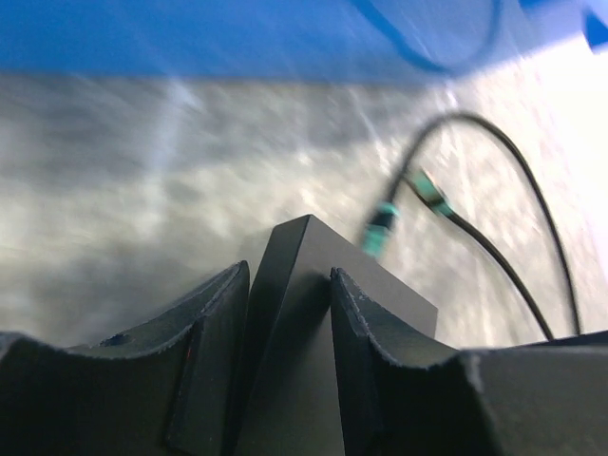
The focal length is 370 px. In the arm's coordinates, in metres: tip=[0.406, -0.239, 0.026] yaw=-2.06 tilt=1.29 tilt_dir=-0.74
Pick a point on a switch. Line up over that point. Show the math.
Switch: at (304, 332)
Spot straight below the gripper: (287, 274)
Error right in the picture ≈ 0.002 m
Error up in the picture ≈ -0.023 m
Picture right, in the arm's axes = (cos(yaw), sin(yaw)) = (cos(-2.06), sin(-2.06)) = (-0.470, -0.883)
Picture up, in the arm's axes = (-sin(yaw), cos(yaw)) = (0.883, -0.470)
Move = error right × picture right + error up × picture up = 0.002 × (-0.470, -0.883) + (-0.023) × (0.883, -0.470) = (-0.021, 0.009) m
Target = tip + move = (0.406, -0.239) + (-0.021, 0.009) = (0.385, -0.230) m
Distance to move = √((-0.021)² + 0.009²) = 0.023 m
Lined up before the move (within 0.02 m)? 0.023 ≥ 0.02, so no
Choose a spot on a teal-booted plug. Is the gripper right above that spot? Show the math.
Teal-booted plug: at (384, 228)
Spot straight below the gripper: (287, 274)
Error right in the picture ≈ 0.069 m
Error up in the picture ≈ 0.036 m
Picture right, in the arm's axes = (cos(yaw), sin(yaw)) = (cos(-2.06), sin(-2.06)) = (-0.470, -0.883)
Picture up, in the arm's axes = (-sin(yaw), cos(yaw)) = (0.883, -0.470)
Move = error right × picture right + error up × picture up = 0.069 × (-0.470, -0.883) + 0.036 × (0.883, -0.470) = (-0.001, -0.078) m
Target = tip + move = (0.406, -0.239) + (-0.001, -0.078) = (0.405, -0.317) m
Distance to move = √((-0.001)² + (-0.078)²) = 0.078 m
Lined up (within 0.02 m)? 0.078 ≥ 0.02, so no
